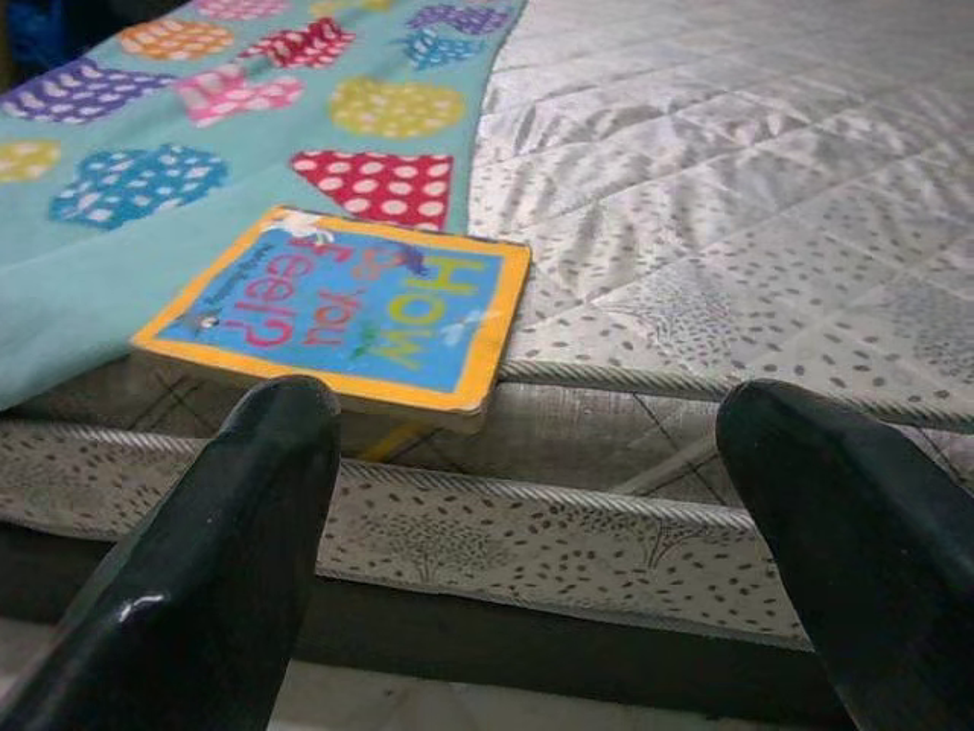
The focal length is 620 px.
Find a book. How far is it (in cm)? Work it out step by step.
Location: (390, 312)
Endpoints: (193, 281), (504, 340)
Apparent span = sqrt((504 - 193)**2 + (340 - 281)**2) = 317 px
True span ~ 18.8 cm
Distance from the camera = focal length * true span / apparent span = 620 * 18.8 / 317 = 36.8 cm
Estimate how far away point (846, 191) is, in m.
0.497
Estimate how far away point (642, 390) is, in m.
0.330
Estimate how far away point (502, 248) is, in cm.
40.8
